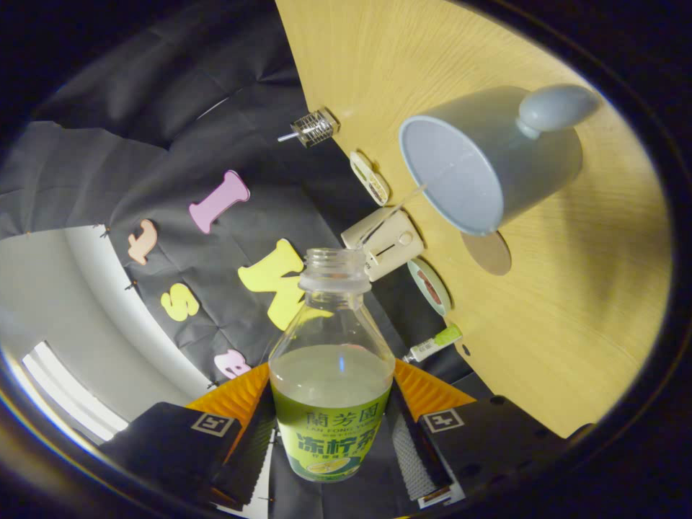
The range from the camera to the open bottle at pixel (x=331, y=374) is 8.5cm.
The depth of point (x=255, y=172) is 74.1cm.
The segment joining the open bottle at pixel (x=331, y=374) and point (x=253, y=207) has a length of 82.2cm.
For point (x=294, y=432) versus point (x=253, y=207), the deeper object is point (x=253, y=207).
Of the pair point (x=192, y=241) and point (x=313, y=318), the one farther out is point (x=192, y=241).
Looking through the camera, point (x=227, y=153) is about 71.4cm away.
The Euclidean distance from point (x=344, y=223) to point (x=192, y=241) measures 65.8cm.
